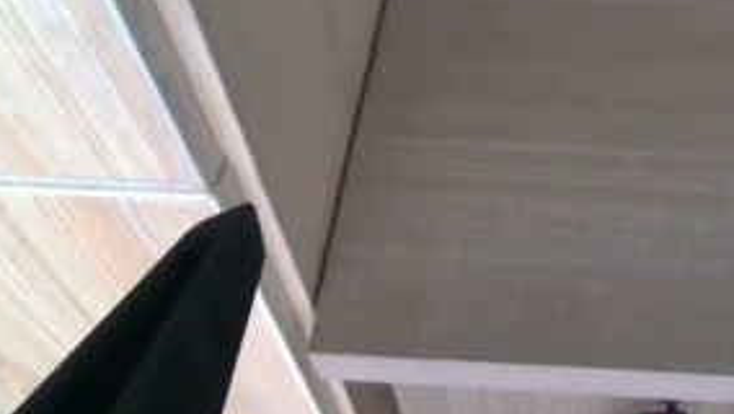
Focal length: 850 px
Input: Which one is farther, camera-wise: pixel [244, 50] or pixel [78, 298]? Answer in a sentence.
Output: It's pixel [78, 298].
Input: Please report the distance between the lens and pixel [290, 138]. A rough figure will do. Tell me briefly.
Output: Estimated at 15 inches.
Input: Could you estimate how far pixel [611, 102] is from the camera? A rough figure will do. Tell me briefly.
Output: Somewhere near 18 inches.
Input: What is the depth value of pixel [657, 192]? A rough figure will do. Tell me briefly.
Output: Around 17 inches.
Input: Camera-wise, pixel [370, 363] or pixel [166, 218], which is closer? Answer in a sentence.
Output: Pixel [166, 218] is the nearer one.
Input: Distance between pixel [657, 192] and pixel [370, 363] please
A rough figure will do. Tell me briefly.
Output: Around 7 inches, point to point.
Input: For the log: distance between pixel [166, 218] and pixel [78, 298]? A rough figure will do. Tell me briefly.
Output: Roughly 3 inches.
